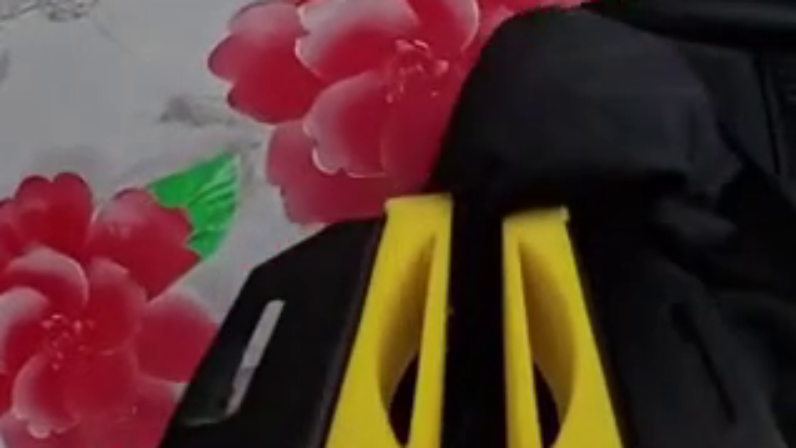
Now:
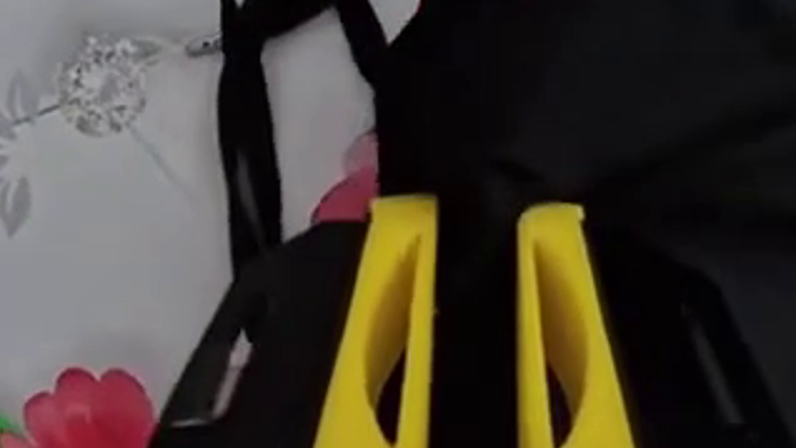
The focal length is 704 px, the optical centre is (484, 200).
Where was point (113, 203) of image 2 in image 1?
[73, 62]
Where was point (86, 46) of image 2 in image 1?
out of view
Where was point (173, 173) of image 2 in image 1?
[117, 41]
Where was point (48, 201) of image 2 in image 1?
[24, 66]
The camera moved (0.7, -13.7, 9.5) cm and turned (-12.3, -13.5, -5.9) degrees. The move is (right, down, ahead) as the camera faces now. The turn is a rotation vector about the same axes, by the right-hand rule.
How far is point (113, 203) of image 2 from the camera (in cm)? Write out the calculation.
Match in image 1: (73, 62)
Lens distortion: too large to triangulate
Depth ≈ 19.3 cm
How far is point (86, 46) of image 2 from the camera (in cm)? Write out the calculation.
Match in image 1: out of view, so can't triangulate
Depth ≈ 19.4 cm
